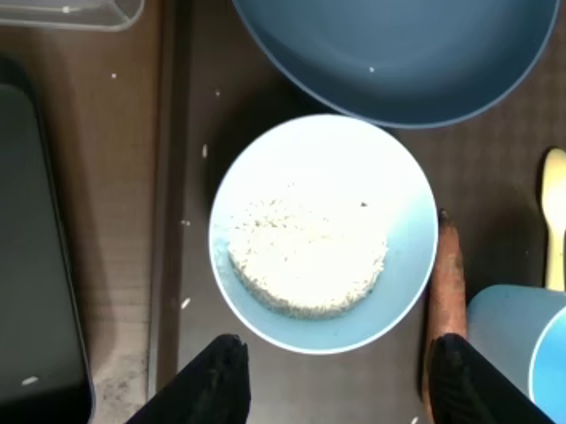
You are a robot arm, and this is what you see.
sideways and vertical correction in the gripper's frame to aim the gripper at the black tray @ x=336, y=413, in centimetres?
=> 0.1 centimetres right / 19.1 centimetres down
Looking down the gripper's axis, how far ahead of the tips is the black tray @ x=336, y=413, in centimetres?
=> approx. 14.5 centimetres
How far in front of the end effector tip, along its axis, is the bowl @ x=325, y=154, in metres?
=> approx. 0.195 metres
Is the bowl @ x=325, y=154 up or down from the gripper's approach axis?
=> down
